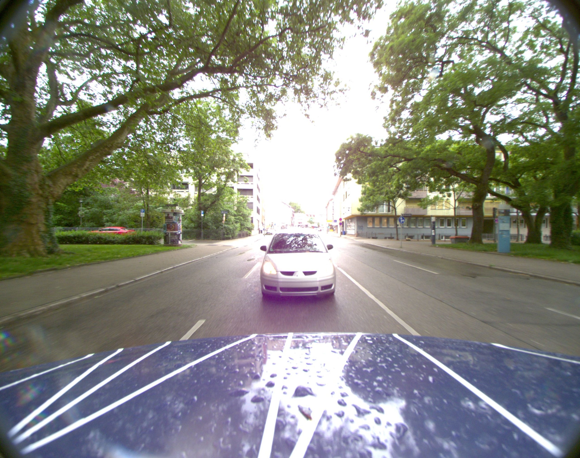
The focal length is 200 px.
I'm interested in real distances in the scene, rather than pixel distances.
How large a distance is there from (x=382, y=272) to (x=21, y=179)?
44.6ft

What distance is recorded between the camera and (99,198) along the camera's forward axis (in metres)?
25.8

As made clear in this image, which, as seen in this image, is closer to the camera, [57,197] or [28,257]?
[28,257]

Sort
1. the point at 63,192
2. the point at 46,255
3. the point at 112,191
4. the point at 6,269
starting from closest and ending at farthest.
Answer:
1. the point at 6,269
2. the point at 46,255
3. the point at 63,192
4. the point at 112,191

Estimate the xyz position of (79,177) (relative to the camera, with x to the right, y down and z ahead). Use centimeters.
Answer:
(-963, -244, 928)

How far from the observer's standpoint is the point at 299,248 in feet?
22.8

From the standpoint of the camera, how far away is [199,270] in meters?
8.24

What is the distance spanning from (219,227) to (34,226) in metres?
19.0

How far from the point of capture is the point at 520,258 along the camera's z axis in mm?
10293

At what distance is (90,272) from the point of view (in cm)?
742

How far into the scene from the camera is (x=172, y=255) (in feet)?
39.6

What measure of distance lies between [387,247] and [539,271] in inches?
412

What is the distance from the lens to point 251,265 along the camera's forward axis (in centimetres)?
939

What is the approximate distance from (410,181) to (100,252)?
23.5m

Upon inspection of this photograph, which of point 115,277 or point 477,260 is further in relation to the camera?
point 477,260

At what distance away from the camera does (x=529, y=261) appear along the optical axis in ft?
32.1

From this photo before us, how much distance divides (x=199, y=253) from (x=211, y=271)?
5.94 metres

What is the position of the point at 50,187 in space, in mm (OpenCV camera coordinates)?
(-9706, -1742, 8204)

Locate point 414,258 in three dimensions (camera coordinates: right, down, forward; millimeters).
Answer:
(6941, 1547, 11504)

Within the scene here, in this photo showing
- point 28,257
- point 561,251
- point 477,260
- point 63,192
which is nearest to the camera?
point 28,257

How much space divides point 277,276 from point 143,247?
15.3 meters

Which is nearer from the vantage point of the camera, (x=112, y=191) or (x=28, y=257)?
(x=28, y=257)

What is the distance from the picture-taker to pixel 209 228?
87.7 feet
